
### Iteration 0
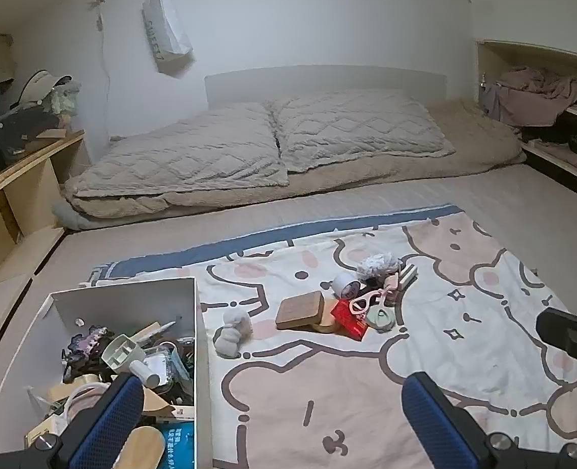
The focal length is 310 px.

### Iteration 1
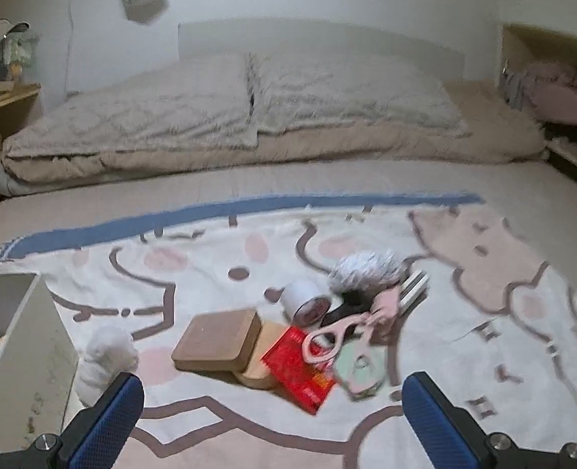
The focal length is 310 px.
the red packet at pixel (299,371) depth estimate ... 23.2 centimetres
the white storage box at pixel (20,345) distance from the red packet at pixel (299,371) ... 22.4 centimetres
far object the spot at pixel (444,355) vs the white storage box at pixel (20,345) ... the spot at pixel (444,355)
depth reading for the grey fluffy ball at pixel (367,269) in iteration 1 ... 30.4 centimetres
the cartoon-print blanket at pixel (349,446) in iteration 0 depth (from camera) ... 28.8 centimetres
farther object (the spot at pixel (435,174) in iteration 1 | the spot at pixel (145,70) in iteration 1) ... the spot at pixel (145,70) in iteration 1
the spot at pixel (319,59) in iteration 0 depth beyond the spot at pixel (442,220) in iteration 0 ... 49.7 centimetres
